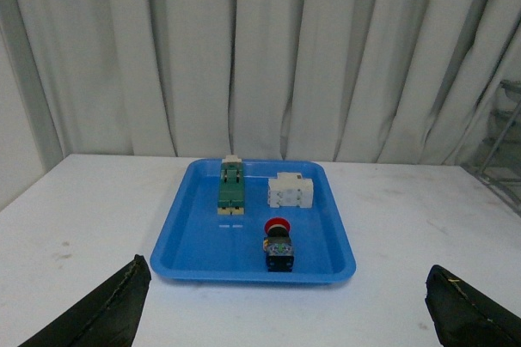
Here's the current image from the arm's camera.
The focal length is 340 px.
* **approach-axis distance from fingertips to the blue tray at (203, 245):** 32.3 centimeters
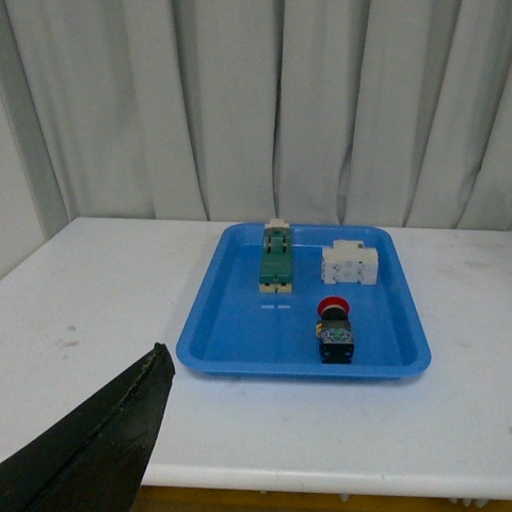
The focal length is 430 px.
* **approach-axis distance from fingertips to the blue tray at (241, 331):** 32.3 centimeters
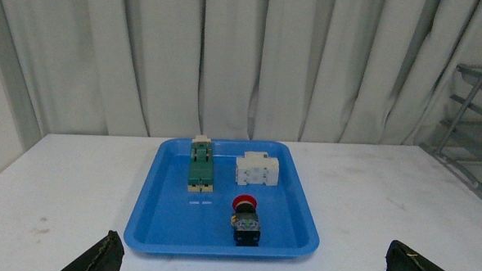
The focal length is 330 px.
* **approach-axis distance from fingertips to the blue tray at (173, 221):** 32.3 centimeters
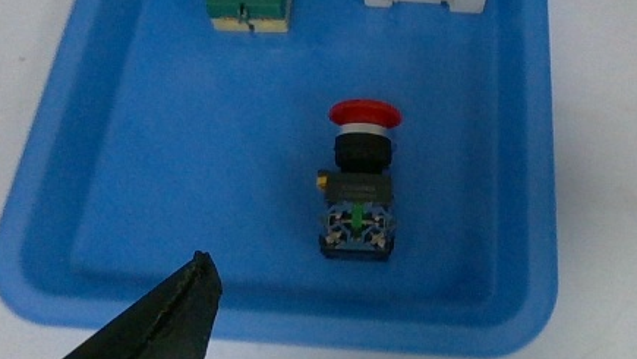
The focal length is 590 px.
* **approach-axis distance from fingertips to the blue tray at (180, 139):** 20.2 centimeters
